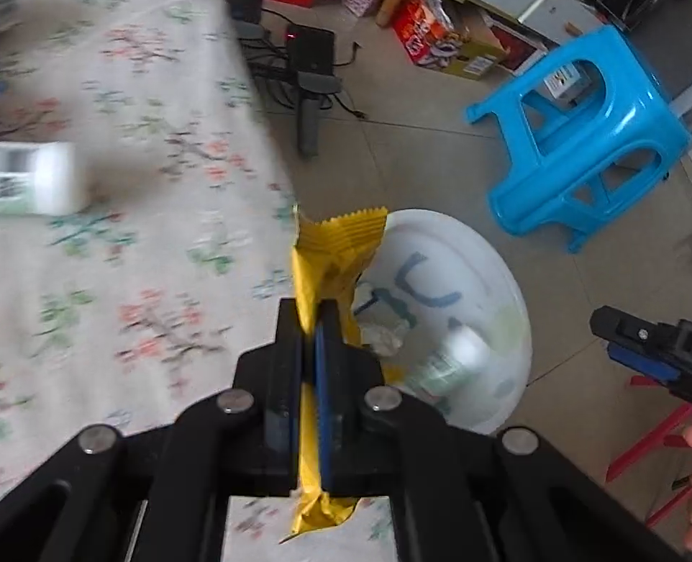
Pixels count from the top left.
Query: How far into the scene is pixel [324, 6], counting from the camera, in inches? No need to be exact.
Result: 37
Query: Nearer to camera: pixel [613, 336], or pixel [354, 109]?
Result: pixel [613, 336]
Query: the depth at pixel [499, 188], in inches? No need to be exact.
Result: 37
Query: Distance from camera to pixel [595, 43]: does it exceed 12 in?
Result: yes
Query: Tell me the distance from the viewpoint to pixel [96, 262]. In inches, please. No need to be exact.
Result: 8
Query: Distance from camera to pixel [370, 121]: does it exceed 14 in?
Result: yes
